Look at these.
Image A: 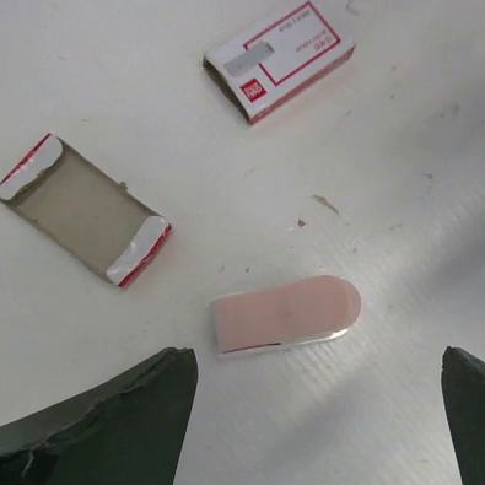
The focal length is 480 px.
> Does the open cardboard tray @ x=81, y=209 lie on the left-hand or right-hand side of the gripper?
Left, that's it.
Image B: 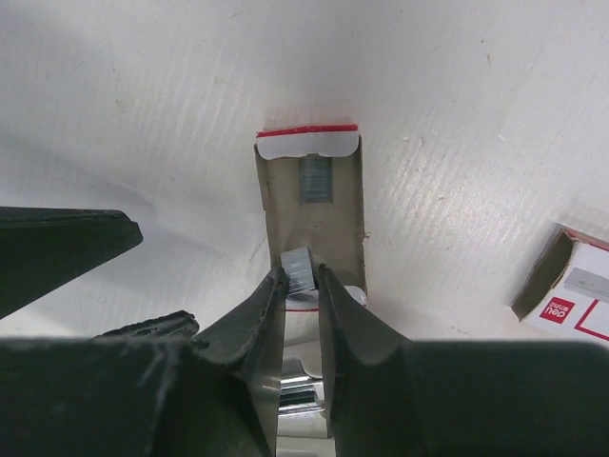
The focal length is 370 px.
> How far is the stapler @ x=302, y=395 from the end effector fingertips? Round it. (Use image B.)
About 2 inches.
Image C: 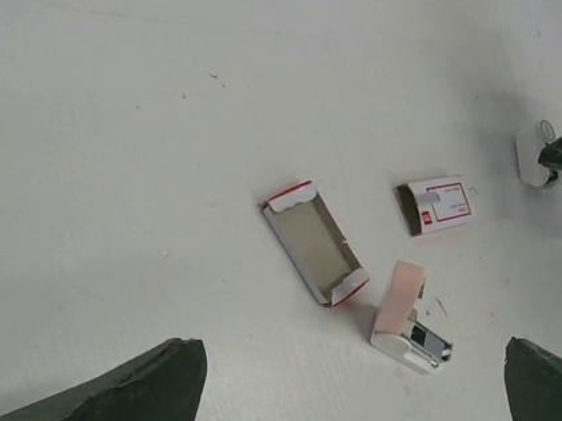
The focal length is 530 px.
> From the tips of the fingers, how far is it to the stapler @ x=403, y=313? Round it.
Something like 6 inches.
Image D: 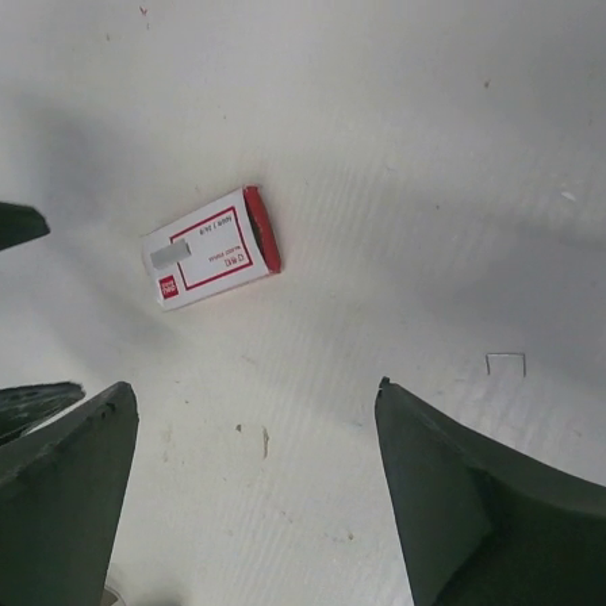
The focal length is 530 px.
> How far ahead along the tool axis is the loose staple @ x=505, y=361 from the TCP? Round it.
Around 1 inch to go.
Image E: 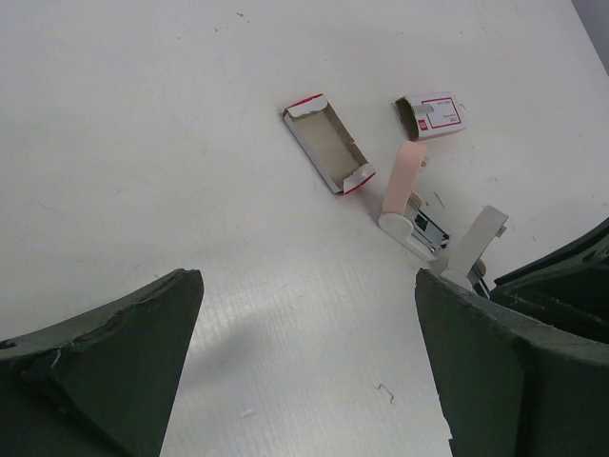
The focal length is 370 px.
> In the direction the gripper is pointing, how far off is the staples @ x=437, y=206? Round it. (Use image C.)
I'd say 8 inches.
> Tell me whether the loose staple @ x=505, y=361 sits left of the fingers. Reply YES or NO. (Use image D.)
NO.
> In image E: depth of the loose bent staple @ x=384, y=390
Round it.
About 10 inches from the camera.
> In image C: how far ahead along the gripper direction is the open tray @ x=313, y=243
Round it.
6 inches forward.
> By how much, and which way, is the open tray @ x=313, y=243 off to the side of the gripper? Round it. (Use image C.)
Roughly 1 inch to the left for the open tray @ x=313, y=243.
